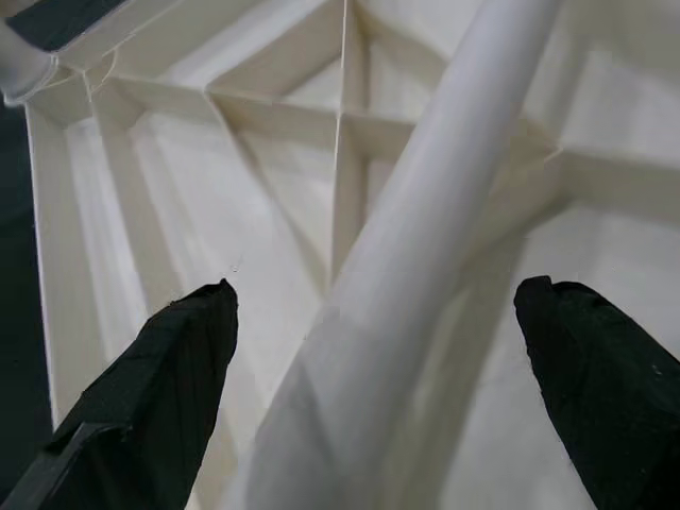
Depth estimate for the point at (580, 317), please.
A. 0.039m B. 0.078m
B
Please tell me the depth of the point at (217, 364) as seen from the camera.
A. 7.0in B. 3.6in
B
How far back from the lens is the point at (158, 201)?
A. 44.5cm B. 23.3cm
B
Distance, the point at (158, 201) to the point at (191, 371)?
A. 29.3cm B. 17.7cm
B
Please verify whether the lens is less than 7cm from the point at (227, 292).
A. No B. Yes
A
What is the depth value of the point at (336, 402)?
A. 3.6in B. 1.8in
A
